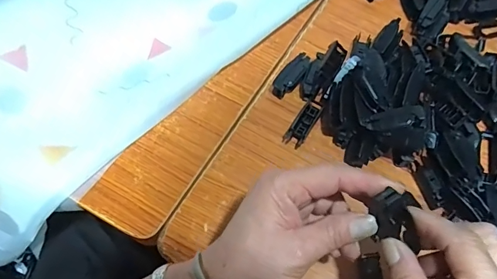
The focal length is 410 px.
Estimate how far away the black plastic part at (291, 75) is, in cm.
39.8
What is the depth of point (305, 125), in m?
0.377
